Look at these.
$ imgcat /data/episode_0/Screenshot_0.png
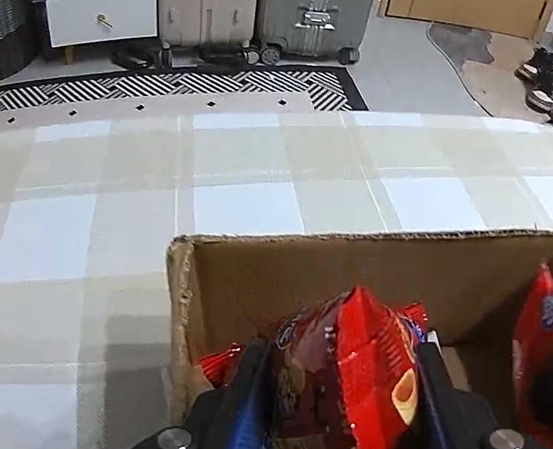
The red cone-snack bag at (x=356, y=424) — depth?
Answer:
8.3 centimeters.
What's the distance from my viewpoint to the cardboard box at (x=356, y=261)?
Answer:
19.1 centimeters.
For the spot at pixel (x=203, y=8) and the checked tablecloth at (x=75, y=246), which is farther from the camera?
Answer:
The spot at pixel (x=203, y=8).
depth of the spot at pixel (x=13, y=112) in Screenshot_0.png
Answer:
120.2 centimeters.
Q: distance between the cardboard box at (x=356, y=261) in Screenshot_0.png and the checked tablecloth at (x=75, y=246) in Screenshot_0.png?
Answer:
21.5 centimeters.
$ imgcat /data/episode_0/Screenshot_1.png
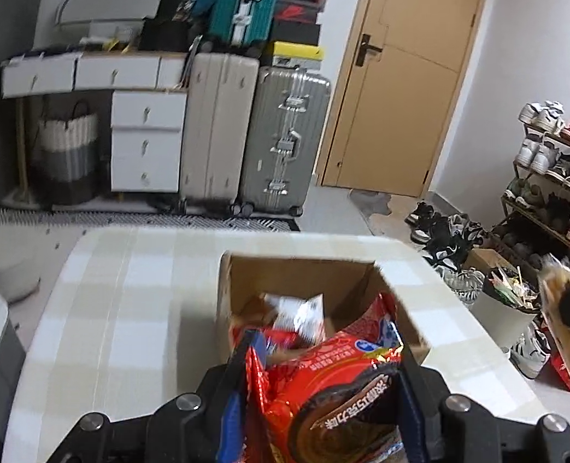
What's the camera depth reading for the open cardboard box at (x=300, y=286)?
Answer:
43.4 centimeters.
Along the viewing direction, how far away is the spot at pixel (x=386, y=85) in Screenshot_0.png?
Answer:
147.9 centimeters.
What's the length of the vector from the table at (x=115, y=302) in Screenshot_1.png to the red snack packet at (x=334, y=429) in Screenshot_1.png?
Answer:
44.0 centimeters.
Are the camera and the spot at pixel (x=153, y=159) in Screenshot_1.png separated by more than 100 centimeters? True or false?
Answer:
True.
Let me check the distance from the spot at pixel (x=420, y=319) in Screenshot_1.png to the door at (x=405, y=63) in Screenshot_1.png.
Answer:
225.9 centimeters.
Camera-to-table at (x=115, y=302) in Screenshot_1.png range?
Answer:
43.6 centimeters.
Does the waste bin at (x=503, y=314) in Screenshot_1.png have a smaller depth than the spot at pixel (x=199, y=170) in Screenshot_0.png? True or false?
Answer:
False.
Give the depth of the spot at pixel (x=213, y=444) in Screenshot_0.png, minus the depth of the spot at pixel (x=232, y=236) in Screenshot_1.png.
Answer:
-58.1 centimeters.
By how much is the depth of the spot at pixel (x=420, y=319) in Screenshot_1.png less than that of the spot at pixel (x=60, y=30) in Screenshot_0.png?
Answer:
73.8 centimeters.
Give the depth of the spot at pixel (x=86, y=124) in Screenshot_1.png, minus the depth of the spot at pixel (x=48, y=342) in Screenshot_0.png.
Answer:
116.2 centimeters.
